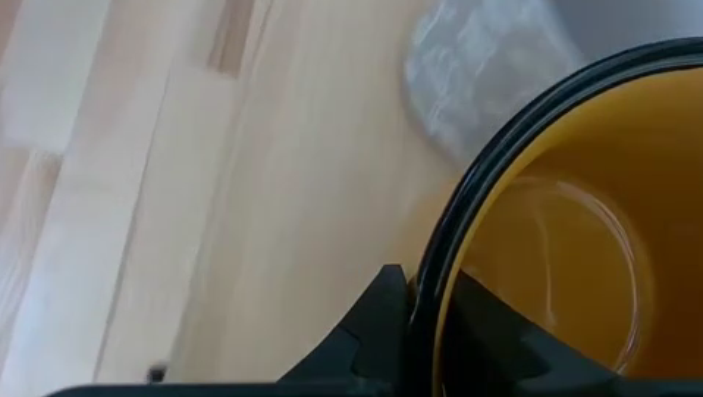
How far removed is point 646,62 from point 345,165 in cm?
12.7

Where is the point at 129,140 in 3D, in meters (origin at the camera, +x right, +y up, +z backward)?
(-0.140, 0.037, -0.307)

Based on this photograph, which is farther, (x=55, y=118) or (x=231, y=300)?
(x=55, y=118)

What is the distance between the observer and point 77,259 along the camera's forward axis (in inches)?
11.25

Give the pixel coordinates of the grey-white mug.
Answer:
(545,24)

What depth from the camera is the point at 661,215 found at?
0.13 m

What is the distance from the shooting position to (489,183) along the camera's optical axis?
0.267ft

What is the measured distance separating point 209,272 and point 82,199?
16.8cm

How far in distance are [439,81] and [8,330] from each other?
0.27 m

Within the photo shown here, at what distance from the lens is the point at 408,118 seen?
21.3cm

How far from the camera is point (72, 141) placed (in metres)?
0.29

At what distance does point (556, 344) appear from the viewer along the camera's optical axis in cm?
6.6

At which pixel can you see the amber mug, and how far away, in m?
[590, 230], 0.135 m

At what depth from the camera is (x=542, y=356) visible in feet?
0.21

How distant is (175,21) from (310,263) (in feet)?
0.76

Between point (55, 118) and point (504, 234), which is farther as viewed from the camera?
point (55, 118)

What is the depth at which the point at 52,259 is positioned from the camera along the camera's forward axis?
0.922ft

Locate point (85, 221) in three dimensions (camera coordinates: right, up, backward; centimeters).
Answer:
(-15.9, -1.4, -29.1)
